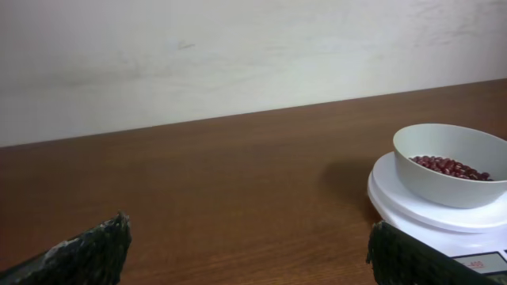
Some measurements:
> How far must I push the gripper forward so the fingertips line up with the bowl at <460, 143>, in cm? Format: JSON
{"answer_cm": 21.7}
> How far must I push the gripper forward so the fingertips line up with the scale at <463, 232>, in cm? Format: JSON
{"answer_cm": 12.0}
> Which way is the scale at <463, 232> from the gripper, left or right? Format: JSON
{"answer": "right"}
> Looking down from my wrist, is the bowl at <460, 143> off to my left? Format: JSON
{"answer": false}
